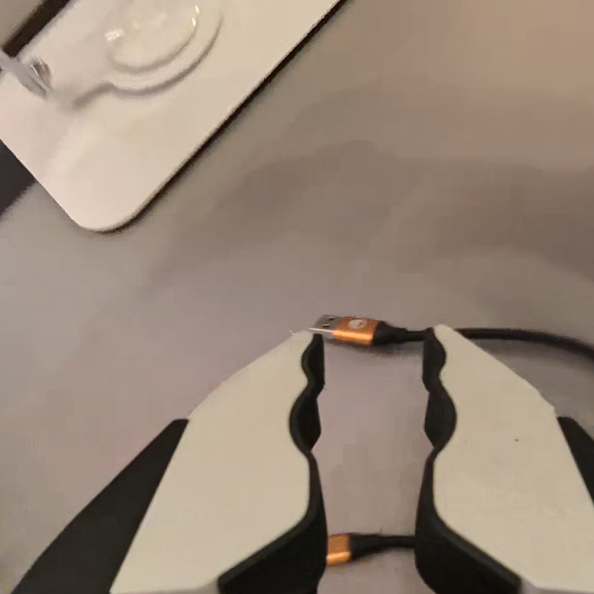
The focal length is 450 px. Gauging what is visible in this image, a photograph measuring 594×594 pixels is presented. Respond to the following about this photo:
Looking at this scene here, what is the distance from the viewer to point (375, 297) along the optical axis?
0.678ft

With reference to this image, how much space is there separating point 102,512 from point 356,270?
0.161 metres

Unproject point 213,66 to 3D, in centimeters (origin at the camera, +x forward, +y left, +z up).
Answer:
(29.4, 4.2, 12.5)

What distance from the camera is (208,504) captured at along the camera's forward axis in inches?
2.87

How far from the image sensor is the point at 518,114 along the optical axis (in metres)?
0.214

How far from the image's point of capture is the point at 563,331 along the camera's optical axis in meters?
0.169

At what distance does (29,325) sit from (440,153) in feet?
0.776

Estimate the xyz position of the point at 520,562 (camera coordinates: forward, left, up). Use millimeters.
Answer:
(55, -32, -38)

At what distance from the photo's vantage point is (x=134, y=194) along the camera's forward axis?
0.919 feet

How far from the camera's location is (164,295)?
0.825ft

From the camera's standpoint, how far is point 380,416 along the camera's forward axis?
0.604 feet

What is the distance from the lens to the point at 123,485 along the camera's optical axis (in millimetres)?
79

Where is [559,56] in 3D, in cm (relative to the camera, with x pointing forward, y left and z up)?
(21.8, -12.6, 11.1)

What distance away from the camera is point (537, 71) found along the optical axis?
0.720 ft
